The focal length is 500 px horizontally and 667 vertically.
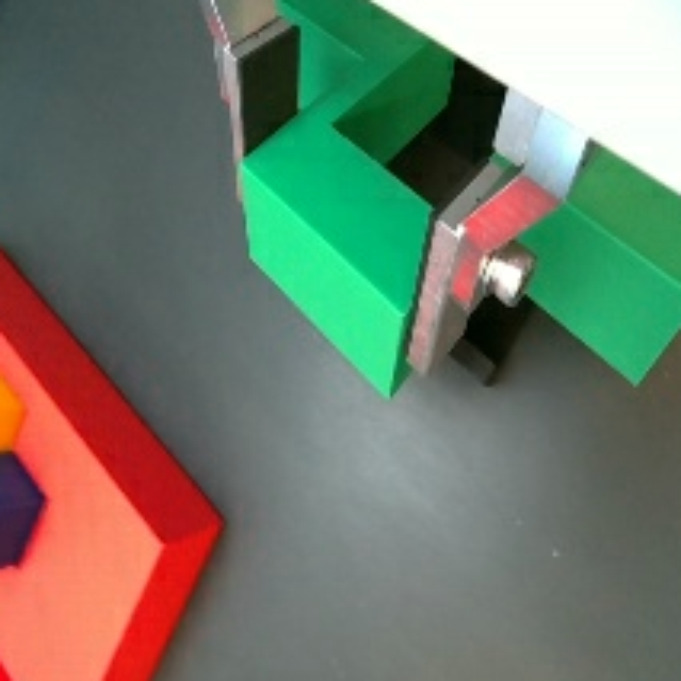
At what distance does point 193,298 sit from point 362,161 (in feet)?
0.48

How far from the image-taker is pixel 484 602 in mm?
218

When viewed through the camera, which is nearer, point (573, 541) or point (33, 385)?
point (573, 541)

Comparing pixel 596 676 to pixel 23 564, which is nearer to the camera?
pixel 596 676

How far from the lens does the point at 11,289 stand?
0.953 feet

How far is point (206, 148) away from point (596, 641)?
0.26 m

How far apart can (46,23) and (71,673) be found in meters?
0.30

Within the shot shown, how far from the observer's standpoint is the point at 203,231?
27.6 centimetres

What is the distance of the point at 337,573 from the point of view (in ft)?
0.79

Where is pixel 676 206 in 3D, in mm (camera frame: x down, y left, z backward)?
(-31, -103, -159)

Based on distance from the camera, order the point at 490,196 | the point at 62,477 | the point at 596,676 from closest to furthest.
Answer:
the point at 490,196 → the point at 596,676 → the point at 62,477

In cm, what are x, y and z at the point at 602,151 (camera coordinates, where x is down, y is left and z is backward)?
(-4.6, -8.5, -16.9)

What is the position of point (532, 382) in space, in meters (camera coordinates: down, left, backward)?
(0.013, -0.082, -0.219)

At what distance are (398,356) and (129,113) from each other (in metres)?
0.24

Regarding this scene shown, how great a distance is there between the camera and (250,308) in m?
0.26

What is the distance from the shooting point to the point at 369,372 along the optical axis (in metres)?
0.16

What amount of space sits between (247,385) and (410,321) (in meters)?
0.14

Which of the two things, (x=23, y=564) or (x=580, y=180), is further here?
(x=23, y=564)

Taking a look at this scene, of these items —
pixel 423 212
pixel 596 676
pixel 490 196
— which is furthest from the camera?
pixel 596 676

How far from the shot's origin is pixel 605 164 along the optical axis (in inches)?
6.53

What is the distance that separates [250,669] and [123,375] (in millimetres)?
143

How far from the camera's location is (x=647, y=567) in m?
0.20

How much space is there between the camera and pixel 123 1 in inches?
12.06
